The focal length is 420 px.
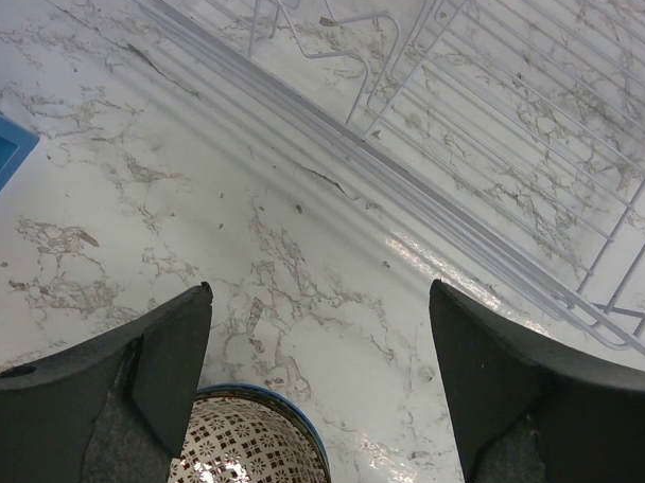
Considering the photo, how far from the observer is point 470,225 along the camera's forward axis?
321 mm

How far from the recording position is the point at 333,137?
32.3 cm

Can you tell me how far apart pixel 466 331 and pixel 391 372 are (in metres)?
0.210

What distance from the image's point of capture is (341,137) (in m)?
0.323

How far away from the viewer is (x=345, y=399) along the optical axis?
302mm

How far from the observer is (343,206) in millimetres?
318

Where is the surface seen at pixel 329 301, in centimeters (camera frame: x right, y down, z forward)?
(0.5, 4.4, 30.9)

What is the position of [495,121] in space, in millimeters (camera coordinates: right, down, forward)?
(139, -97, 332)

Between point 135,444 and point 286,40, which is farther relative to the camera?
point 286,40

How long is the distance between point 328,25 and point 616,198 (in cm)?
27.0

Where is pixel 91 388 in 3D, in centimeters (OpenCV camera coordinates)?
(-4.1, 2.6, 7.4)

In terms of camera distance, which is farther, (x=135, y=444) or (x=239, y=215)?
(x=239, y=215)

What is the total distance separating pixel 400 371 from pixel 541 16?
1.031ft

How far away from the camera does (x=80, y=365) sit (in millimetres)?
78

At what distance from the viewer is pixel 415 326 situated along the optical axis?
31.1 centimetres

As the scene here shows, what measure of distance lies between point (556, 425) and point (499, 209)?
28.1cm

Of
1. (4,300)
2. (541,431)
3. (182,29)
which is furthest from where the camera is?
(182,29)

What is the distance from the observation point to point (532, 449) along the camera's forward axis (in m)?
0.076

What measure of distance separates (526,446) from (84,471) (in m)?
0.081

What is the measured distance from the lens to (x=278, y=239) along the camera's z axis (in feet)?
1.025

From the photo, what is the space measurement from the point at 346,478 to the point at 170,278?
0.193m

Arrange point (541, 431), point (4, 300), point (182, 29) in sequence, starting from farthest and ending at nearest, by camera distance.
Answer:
point (182, 29), point (4, 300), point (541, 431)

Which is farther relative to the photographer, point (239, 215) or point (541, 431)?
point (239, 215)
